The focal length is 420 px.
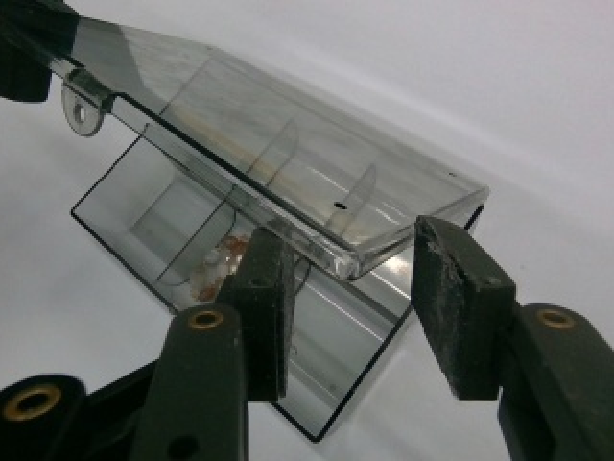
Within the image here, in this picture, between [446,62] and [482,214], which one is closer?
[482,214]

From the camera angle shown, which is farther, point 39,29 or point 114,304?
point 114,304

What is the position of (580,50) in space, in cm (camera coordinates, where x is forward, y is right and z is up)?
(24.6, 16.6, 10.9)

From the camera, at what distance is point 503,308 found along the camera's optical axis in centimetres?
7.2

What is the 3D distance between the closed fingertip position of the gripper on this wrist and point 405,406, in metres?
0.12

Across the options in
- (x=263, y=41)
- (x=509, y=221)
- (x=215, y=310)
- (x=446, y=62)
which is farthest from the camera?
(x=263, y=41)

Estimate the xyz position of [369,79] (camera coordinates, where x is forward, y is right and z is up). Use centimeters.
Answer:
(27.6, 4.2, 10.0)

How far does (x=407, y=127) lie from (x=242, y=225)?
0.383ft

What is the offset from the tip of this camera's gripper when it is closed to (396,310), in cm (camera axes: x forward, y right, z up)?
(10.1, 3.3, -3.4)

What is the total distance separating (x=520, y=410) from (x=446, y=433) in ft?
0.46

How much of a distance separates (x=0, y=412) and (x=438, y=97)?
0.26 meters

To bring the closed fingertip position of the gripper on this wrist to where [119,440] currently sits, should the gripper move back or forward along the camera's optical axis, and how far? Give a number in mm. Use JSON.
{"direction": "back", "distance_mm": 54}

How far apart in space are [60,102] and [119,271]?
0.17 metres

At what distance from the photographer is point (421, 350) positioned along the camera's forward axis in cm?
20.4

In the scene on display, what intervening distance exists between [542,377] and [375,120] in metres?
0.22

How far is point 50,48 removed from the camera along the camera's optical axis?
0.16 metres

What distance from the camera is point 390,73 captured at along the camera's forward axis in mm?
273

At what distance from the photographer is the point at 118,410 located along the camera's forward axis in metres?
0.06

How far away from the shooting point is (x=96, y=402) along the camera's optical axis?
6.2cm

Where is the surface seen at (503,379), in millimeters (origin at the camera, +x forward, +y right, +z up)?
(72, 35, -26)

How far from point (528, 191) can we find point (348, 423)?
0.503ft

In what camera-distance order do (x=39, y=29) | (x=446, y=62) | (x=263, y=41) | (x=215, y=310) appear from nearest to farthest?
(x=215, y=310) → (x=39, y=29) → (x=446, y=62) → (x=263, y=41)

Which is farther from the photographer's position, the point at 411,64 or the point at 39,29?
the point at 411,64

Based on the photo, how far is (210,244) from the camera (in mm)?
253

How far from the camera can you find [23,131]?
34.4 centimetres

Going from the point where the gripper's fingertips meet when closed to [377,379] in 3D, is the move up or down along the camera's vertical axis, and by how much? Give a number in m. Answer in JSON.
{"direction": "down", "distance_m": 0.067}

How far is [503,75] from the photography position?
252mm
